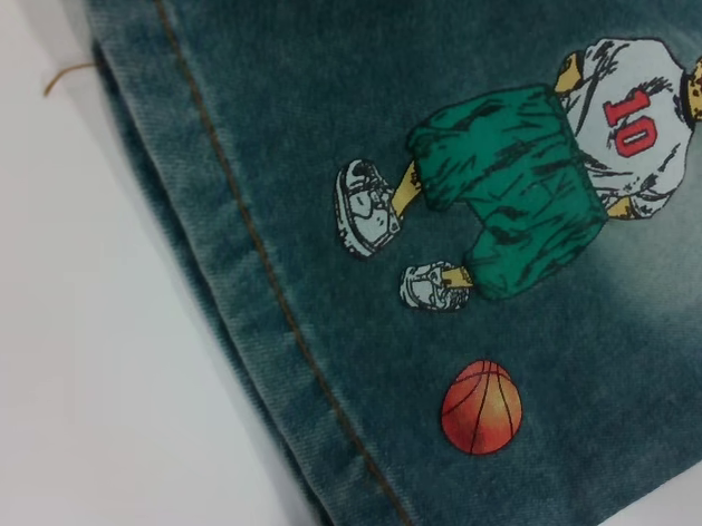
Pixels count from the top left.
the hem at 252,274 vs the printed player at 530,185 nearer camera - The hem.
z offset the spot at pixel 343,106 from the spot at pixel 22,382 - 3 centimeters.
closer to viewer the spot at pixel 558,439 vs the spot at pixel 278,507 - The spot at pixel 278,507.
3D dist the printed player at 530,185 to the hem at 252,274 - 9 centimeters.
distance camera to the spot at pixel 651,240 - 23 centimeters.
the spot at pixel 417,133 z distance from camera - 19 centimeters.
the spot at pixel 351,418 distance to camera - 18 centimeters.
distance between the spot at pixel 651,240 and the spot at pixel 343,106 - 12 centimeters.
